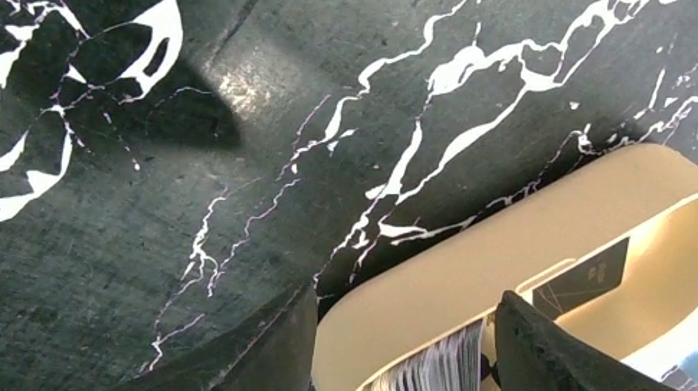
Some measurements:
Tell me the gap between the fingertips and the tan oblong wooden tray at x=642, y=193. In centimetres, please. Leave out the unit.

11.0

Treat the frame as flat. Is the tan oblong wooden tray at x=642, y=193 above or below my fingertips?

above

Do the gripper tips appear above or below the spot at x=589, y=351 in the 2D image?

above

